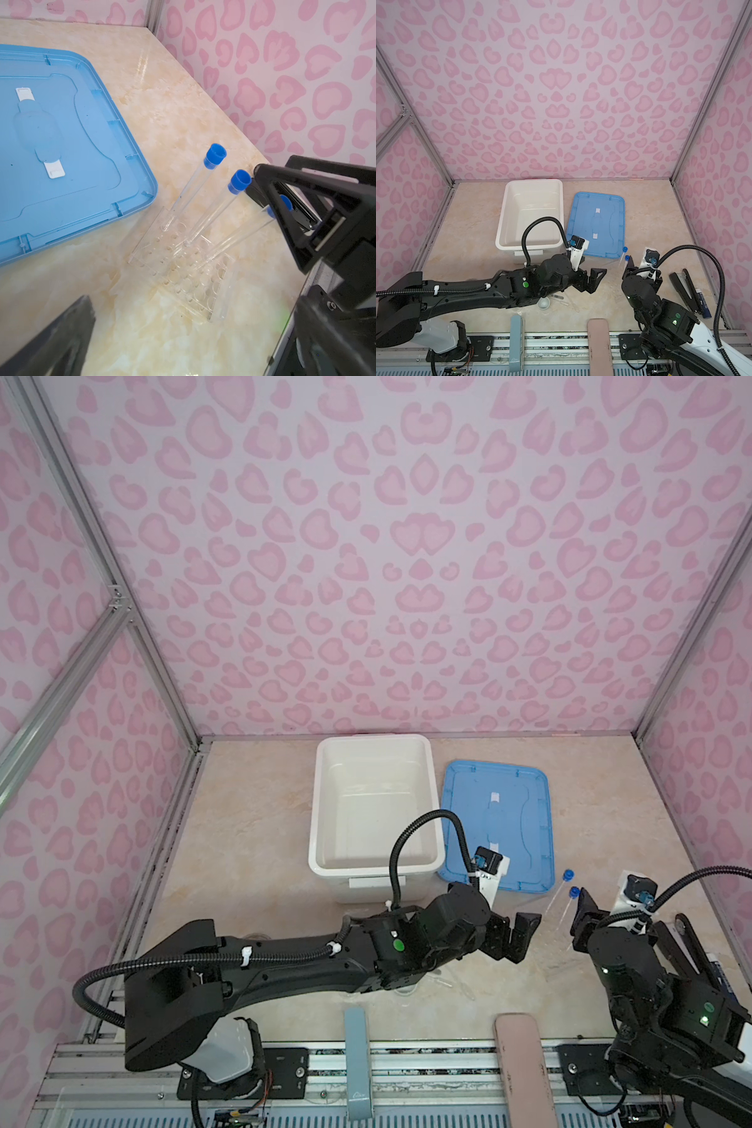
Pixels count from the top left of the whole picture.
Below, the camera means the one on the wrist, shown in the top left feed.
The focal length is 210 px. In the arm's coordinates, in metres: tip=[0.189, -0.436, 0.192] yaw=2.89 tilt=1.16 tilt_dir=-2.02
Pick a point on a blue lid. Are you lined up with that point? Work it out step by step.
Blue lid: at (5, 155)
Spot straight below the gripper: (120, 338)
Offset right in the picture ≈ -0.179 m
Offset up in the picture ≈ 0.177 m
Picture right, in the arm's axes = (cos(yaw), sin(yaw)) = (cos(2.89), sin(2.89)) = (-0.969, 0.249)
Picture up, in the arm's axes = (-sin(yaw), cos(yaw)) = (-0.249, -0.969)
Move = offset right × picture right + offset up × picture up = -0.179 × (-0.969, 0.249) + 0.177 × (-0.249, -0.969) = (0.129, -0.216) m
New position = tip + move = (0.189, -0.436) + (0.129, -0.216) = (0.318, -0.652) m
Length of the move = √(0.129² + (-0.216)²) = 0.252 m
Lined up (within 0.02 m)? 0.252 ≥ 0.02, so no
